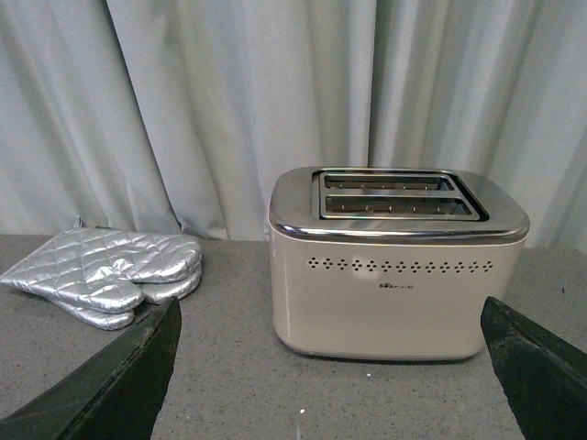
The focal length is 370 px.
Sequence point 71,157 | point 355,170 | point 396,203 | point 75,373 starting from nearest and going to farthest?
point 75,373, point 396,203, point 355,170, point 71,157

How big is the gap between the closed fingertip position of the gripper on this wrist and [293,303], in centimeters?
27.6

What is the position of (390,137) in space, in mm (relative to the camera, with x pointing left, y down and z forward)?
(-143, -128, 540)

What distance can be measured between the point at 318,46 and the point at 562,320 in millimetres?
475

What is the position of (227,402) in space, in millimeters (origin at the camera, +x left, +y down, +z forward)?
(68, 183, 372)

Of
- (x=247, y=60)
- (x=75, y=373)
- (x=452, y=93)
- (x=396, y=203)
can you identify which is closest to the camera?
(x=75, y=373)

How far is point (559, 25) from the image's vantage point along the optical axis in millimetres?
468

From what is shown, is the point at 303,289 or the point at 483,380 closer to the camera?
the point at 303,289

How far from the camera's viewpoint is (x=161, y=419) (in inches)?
14.07

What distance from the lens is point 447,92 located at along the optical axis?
1.759 ft

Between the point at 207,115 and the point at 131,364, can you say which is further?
the point at 207,115

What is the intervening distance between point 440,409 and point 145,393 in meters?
0.367

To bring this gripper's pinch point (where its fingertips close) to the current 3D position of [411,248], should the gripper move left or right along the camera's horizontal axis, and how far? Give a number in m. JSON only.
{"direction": "right", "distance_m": 0.095}

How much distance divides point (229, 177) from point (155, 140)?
0.412 ft

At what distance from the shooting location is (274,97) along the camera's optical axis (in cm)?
48.4

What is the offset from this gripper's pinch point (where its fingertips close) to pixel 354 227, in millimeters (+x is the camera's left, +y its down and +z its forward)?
(-45, -20, 219)

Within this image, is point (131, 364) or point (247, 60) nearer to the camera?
point (131, 364)

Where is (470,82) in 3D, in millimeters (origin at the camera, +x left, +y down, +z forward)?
(-245, -196, 501)

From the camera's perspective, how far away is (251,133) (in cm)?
52.9

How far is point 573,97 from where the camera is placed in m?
0.489

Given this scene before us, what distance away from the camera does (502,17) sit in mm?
447

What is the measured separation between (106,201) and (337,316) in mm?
448

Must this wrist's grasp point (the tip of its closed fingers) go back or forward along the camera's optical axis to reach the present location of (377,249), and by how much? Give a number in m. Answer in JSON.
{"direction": "forward", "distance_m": 0.222}

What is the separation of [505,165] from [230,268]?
47.1 cm

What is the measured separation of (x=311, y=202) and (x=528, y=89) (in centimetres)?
39.7

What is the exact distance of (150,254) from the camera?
1.740 ft

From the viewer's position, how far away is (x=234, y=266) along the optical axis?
0.569 meters
